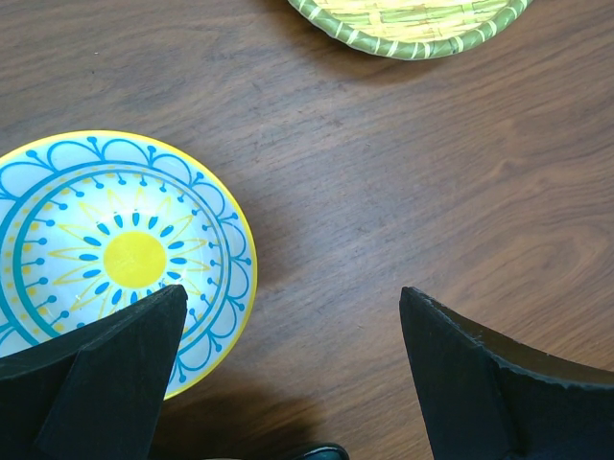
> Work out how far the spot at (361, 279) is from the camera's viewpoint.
242 mm
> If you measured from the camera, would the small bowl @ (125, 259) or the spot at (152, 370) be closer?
the spot at (152, 370)
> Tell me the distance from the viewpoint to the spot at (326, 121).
224 mm
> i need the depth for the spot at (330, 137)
226 mm
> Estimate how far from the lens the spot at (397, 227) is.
244 mm
